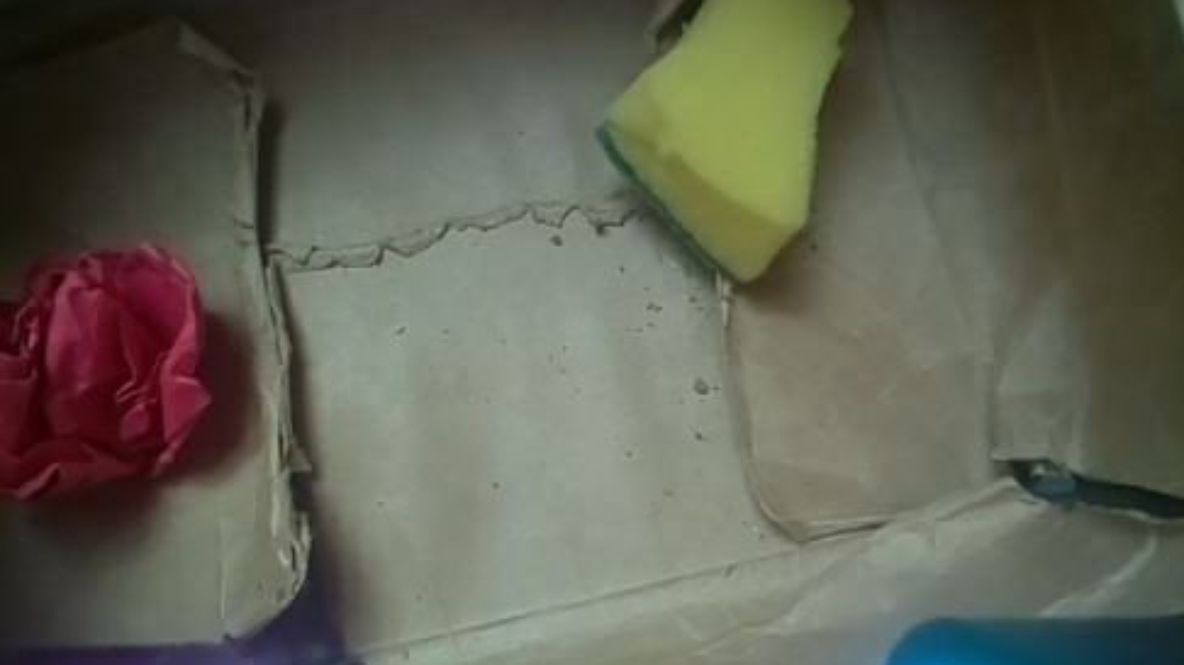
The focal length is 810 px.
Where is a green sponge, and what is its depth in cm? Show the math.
Pixel: (734, 96)
Edge pixels: (673, 43), (815, 158)
Span in pixels = √((815 - 673)² + (158 - 43)²) = 183 px
Physical span ≈ 3.8 cm
Distance = focal length × physical span / span in pixels = 810 × 3.8 / 183 = 16.8 cm
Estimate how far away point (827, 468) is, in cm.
18.3
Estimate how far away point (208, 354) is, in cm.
18.7
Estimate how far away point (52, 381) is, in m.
0.154
